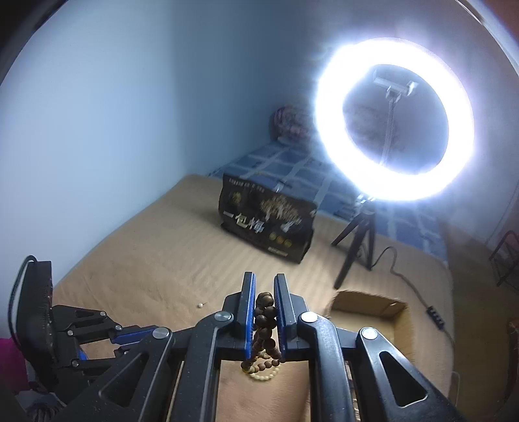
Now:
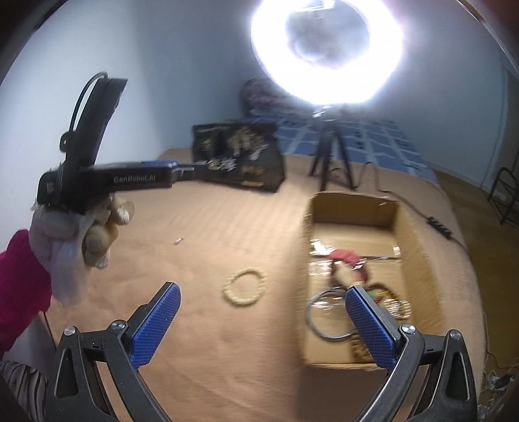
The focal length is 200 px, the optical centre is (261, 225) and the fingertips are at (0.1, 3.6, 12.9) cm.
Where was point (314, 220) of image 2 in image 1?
[332, 308]
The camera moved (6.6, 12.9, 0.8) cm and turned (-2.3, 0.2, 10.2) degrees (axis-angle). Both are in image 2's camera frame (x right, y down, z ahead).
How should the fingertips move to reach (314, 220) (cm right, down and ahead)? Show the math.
Same point in image 1: (332, 308)
Lens distortion: too large to triangulate
Depth ~ 34.9 cm
Right of the camera ~ 9.6 cm
Down from the camera ~ -0.9 cm
From the fingertips = (right, down, depth) - fingertips = (9.6, -0.9, 34.9) - (0.1, 3.6, 12.9) = (9.5, -4.5, 22.0) cm
Between the fingers? no
